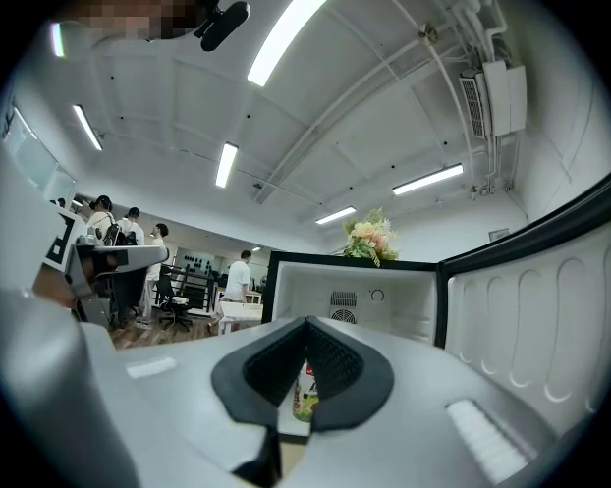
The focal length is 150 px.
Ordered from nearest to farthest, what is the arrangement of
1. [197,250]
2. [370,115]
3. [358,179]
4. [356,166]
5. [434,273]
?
[434,273] < [370,115] < [356,166] < [358,179] < [197,250]

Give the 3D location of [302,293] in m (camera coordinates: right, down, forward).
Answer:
(-0.012, 0.166, 0.485)

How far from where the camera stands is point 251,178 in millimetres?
3451

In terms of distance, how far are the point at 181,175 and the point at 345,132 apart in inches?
162.83

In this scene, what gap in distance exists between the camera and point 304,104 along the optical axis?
1.719 meters

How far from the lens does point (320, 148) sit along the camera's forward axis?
2377 mm

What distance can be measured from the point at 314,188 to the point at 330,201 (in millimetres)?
726

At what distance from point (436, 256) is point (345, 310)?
354.2 centimetres

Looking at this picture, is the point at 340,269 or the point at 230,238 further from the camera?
the point at 230,238

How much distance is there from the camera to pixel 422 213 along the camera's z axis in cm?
301.5

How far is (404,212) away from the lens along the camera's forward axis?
3.425 m

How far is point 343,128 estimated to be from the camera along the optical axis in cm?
192.8

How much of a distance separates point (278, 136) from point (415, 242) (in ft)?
12.356

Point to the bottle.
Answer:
(305,395)

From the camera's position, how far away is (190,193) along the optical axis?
3280 millimetres

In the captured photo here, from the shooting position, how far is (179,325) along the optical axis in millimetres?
1983

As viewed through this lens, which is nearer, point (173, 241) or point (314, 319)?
point (314, 319)

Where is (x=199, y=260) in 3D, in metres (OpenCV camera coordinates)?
(-3.687, 0.588, 4.543)
